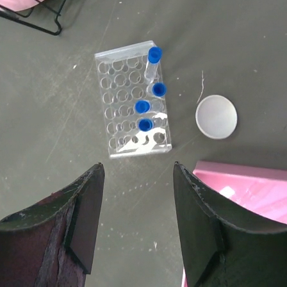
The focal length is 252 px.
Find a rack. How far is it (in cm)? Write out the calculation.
Location: (125, 108)
Edges: (127, 46), (142, 155)
Span in pixels = √((142 - 127)² + (155 - 46)²) = 110 px
Real span ≈ 13.1 cm
Distance = focal length × real span / span in pixels = 252 × 13.1 / 110 = 30.0 cm
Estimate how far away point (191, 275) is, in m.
0.095
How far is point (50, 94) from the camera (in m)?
0.369
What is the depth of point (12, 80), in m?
0.384
